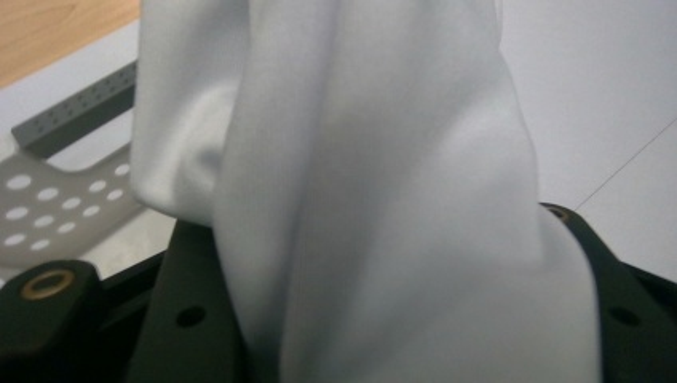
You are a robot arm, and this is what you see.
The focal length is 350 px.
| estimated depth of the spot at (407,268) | 6.6 cm |
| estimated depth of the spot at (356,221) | 6.3 cm |
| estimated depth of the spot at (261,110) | 6.2 cm |
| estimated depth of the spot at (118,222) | 21.0 cm |
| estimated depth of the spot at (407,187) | 6.5 cm |
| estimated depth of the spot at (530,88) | 25.8 cm |
